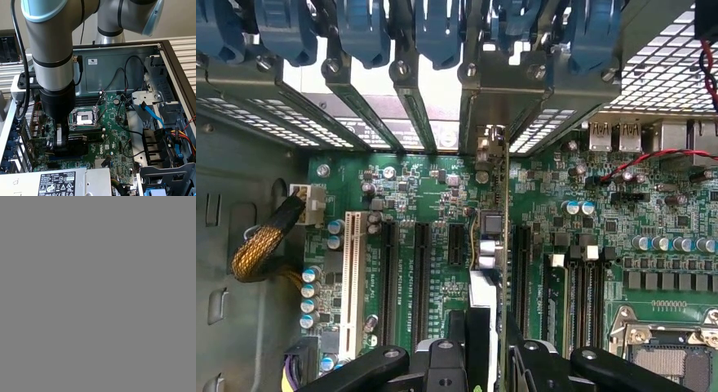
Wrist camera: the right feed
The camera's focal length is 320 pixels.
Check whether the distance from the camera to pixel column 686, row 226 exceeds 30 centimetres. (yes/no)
no

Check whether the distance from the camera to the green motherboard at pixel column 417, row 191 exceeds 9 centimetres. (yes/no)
yes

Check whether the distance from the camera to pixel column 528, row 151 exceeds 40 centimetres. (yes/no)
no

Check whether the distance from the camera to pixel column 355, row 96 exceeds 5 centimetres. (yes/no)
yes

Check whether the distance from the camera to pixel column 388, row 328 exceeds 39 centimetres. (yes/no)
no

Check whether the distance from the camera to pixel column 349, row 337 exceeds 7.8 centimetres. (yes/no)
yes

